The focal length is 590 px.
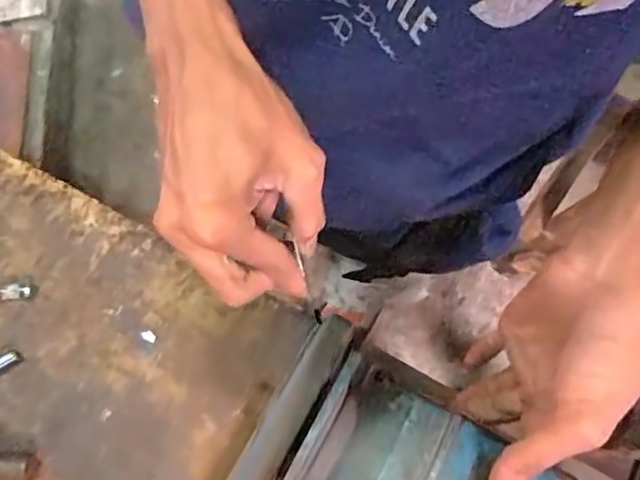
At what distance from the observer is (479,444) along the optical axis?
286mm

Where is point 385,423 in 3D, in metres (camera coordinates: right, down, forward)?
(0.031, 0.089, 0.291)

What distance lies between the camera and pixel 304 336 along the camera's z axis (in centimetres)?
45.9

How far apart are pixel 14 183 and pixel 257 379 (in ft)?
0.880

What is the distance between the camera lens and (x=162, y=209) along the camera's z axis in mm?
267

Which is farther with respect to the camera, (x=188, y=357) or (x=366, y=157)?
(x=188, y=357)

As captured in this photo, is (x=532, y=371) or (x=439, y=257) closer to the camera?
(x=532, y=371)

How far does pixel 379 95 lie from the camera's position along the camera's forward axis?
0.317 meters

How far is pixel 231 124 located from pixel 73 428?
0.295 meters

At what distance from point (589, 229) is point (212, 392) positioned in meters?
0.286

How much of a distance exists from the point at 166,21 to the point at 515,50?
0.166m

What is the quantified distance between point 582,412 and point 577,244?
0.080 m

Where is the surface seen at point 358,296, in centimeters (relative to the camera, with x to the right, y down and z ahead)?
(3.7, 5.6, 59.2)

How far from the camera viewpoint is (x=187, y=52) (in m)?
0.265

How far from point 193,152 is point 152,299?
0.235 m

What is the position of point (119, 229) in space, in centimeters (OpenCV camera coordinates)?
(-16.9, -0.9, 48.2)

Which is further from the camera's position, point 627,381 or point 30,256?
point 30,256

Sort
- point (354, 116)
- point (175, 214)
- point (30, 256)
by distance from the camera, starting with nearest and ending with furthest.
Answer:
point (175, 214)
point (354, 116)
point (30, 256)

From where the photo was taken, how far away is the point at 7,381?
0.436 metres

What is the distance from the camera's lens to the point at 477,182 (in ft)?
1.160

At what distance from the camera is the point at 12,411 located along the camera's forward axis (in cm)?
43.4

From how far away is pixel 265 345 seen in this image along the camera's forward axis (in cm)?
45.8

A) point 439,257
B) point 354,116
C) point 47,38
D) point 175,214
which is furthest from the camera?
point 47,38
